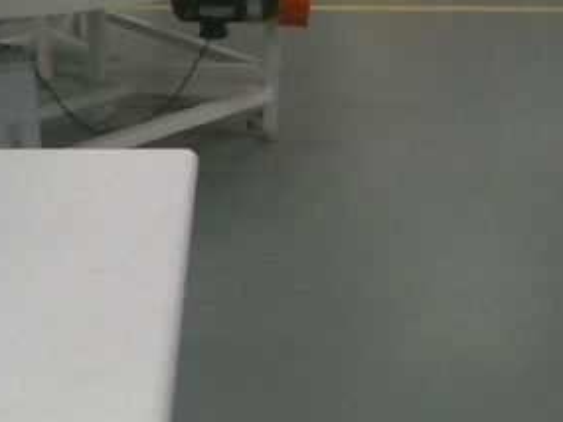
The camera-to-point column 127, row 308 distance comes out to 21.2 inches.
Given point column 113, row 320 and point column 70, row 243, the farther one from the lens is point column 70, row 243.
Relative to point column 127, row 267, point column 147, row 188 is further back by 4.0 inches.
